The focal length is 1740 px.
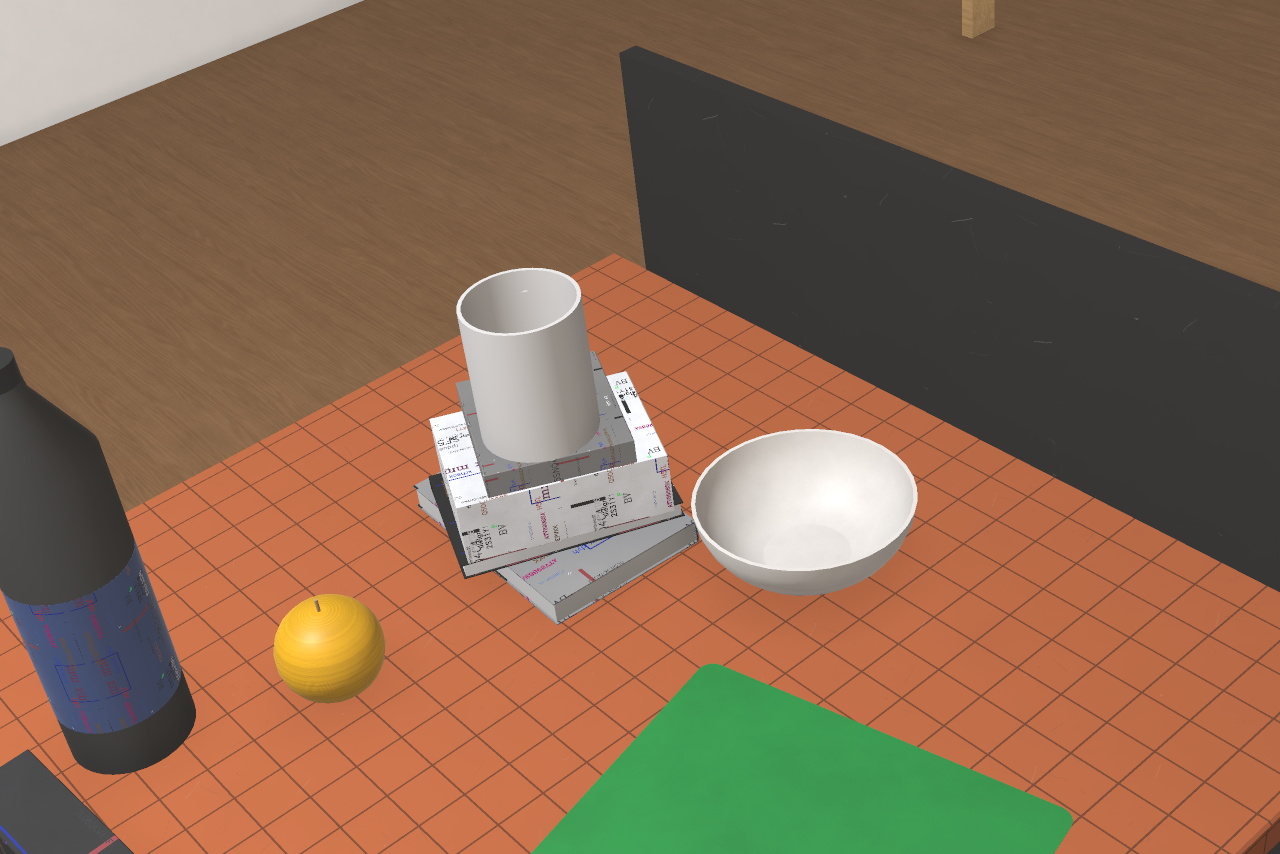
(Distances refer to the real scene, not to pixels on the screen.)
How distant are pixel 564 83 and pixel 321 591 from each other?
9.264ft

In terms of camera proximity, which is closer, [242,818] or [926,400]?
[242,818]

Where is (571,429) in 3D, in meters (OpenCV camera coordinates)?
(-0.048, 0.002, 1.229)

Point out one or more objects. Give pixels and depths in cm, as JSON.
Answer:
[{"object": "bowl", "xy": [805, 510], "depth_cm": 131.9}]

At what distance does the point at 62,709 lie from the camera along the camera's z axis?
3.786 feet

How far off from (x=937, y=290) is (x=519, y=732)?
50.6 cm

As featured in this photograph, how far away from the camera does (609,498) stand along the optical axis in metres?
1.27

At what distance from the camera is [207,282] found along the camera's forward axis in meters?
3.42

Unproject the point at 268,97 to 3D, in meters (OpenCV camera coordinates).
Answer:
(-0.876, -0.777, 4.101)

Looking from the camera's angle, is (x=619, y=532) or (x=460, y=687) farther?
(x=619, y=532)

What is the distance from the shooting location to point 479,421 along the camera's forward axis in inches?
49.13

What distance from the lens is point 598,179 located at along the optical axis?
3593 mm

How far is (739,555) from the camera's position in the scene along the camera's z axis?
1280 millimetres

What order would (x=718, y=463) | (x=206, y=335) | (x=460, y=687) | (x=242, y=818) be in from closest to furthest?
1. (x=242, y=818)
2. (x=460, y=687)
3. (x=718, y=463)
4. (x=206, y=335)

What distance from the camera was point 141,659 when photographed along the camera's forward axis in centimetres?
114.4

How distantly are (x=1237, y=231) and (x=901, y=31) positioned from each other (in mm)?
1126

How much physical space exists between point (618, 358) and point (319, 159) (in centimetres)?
243.9

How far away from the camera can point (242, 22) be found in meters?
4.33
